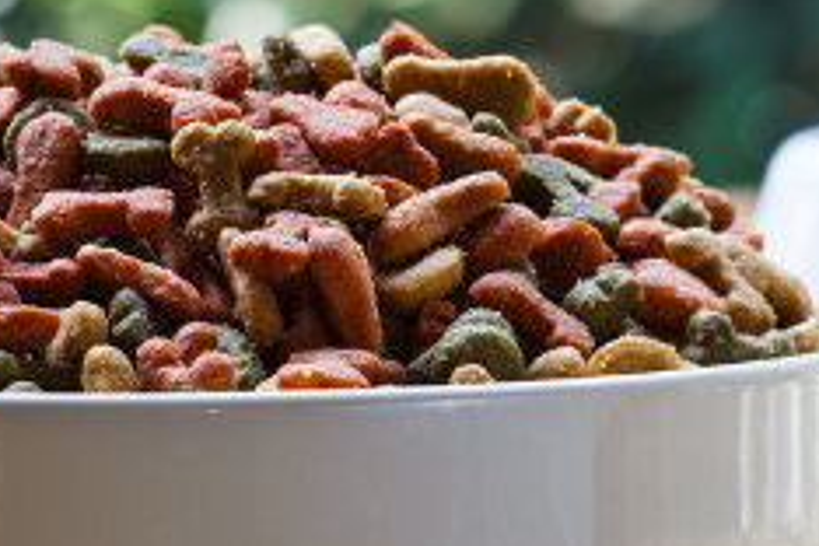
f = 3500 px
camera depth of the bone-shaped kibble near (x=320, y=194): 43 cm
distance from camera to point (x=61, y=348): 41 cm
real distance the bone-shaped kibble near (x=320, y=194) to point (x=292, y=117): 2 cm
